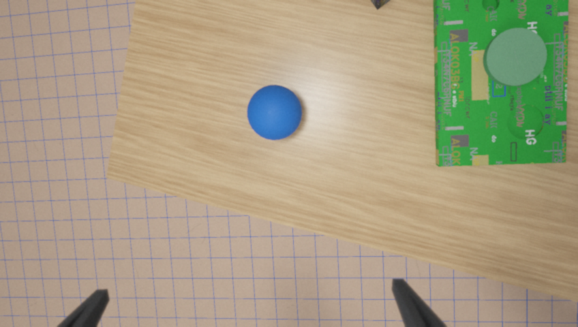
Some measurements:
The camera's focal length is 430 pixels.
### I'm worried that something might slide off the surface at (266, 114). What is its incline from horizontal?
8°.

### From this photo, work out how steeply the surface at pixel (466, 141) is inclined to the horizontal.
0°.

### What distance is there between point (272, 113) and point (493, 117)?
19.2 centimeters.

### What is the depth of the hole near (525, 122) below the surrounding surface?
0.3 centimeters.

